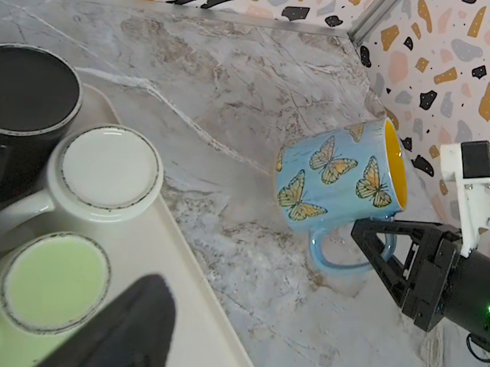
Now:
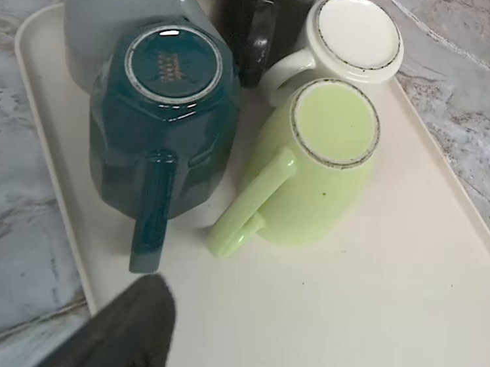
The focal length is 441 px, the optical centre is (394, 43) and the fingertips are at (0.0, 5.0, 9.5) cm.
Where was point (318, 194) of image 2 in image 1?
[27, 361]
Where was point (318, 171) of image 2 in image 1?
[26, 340]
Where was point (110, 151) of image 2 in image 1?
out of view
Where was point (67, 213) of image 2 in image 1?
out of view
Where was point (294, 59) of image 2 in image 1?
[28, 203]
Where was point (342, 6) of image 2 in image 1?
[94, 141]
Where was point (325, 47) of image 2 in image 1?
[65, 189]
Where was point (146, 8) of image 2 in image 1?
out of view
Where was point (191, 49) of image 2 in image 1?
out of view
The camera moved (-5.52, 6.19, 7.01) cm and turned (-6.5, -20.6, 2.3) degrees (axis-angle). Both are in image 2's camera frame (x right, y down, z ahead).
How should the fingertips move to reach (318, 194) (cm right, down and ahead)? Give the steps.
In image 1: (27, 361)
Lens distortion: small, but non-square pixels can throw off triangulation
Depth ≈ 26.0 cm
Right of the camera ≈ -4.5 cm
Down from the camera ≈ 8.3 cm
From the fingertips = (right, down, depth) − fingertips = (-4.5, 8.3, 26.0) − (0.0, 5.0, 9.5) = (-4.5, 3.3, 16.5) cm
Is that point where the fingertips would close? no
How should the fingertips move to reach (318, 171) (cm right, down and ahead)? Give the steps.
In image 1: (26, 340)
Lens distortion: small, but non-square pixels can throw off triangulation
Depth ≈ 24.9 cm
Right of the camera ≈ -4.3 cm
Down from the camera ≈ 6.7 cm
From the fingertips = (right, down, depth) − fingertips = (-4.3, 6.7, 24.9) − (0.0, 5.0, 9.5) = (-4.3, 1.7, 15.4) cm
Is that point where the fingertips would close? no
